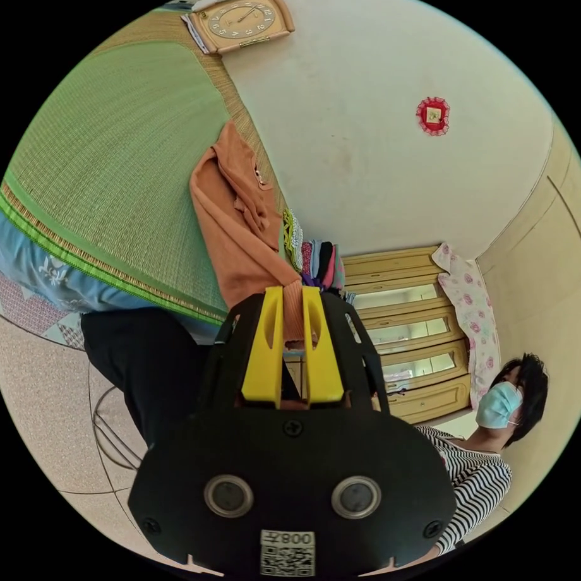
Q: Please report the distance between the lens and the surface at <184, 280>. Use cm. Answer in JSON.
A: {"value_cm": 31.4}
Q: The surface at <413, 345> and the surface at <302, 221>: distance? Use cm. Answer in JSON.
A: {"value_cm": 171.3}
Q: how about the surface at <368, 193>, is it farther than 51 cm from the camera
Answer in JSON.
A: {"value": true}
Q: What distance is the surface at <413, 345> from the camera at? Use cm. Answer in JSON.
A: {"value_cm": 158.4}
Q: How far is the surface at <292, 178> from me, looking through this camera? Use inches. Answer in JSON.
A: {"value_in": 43.8}
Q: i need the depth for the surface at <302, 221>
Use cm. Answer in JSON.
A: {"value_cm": 151.1}
